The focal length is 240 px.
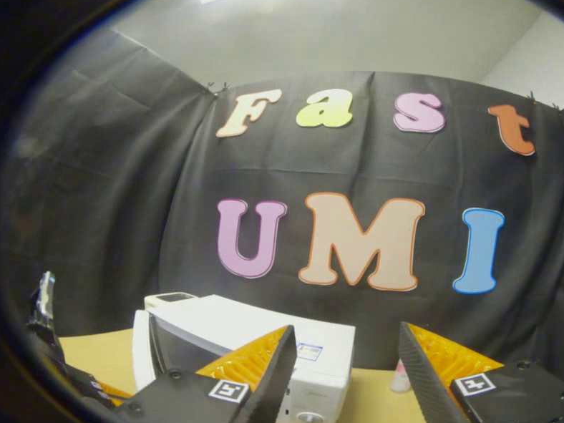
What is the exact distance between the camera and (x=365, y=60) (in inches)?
49.92

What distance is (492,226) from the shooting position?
0.48 metres

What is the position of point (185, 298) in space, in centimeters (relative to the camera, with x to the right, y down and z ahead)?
(-40.3, 36.0, 78.6)

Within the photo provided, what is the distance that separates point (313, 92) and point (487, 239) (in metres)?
0.93

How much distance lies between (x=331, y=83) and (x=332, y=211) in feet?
2.16

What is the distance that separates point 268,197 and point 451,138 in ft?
2.27

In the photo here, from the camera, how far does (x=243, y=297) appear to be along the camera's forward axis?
766mm

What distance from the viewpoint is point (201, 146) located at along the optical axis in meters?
1.02

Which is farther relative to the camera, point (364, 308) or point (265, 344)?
point (364, 308)

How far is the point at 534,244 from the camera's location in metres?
0.39

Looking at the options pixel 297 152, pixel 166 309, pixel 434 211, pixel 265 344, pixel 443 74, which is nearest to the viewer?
pixel 265 344

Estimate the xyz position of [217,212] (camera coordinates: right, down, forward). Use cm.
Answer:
(-25.7, -0.1, 87.9)

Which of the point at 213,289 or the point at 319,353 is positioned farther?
the point at 213,289

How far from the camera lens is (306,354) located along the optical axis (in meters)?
0.33

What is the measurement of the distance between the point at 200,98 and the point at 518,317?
1.85m

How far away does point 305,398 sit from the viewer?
0.23 metres

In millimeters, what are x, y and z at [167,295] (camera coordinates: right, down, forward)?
(-477, 345, 768)

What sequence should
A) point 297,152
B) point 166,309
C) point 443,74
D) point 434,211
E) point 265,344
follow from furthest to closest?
point 443,74, point 297,152, point 434,211, point 166,309, point 265,344

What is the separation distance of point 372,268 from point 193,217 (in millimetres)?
732

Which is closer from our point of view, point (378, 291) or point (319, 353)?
point (319, 353)

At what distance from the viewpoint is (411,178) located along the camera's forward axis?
2.052 ft

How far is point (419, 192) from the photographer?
23.91 inches

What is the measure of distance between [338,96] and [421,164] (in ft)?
1.54
